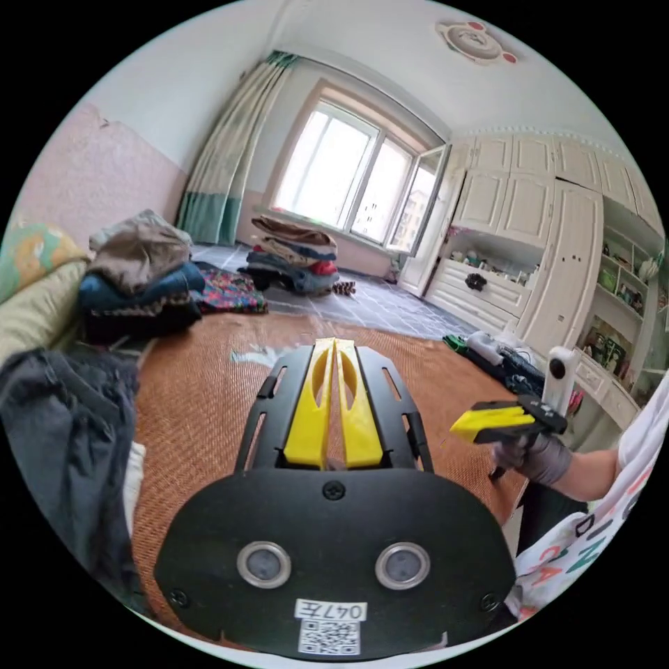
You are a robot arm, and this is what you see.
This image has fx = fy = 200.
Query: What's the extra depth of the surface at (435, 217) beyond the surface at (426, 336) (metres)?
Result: 1.05 meters.
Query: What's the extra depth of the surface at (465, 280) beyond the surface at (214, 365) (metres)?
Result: 1.67 meters.
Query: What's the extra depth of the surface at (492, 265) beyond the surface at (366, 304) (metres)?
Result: 0.66 meters.
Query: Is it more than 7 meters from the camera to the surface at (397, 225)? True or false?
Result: False.
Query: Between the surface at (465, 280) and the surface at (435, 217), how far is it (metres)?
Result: 1.05 meters.
